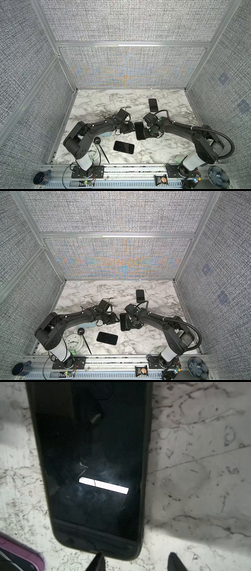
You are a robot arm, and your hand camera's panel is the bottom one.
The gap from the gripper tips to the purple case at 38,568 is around 112 mm.
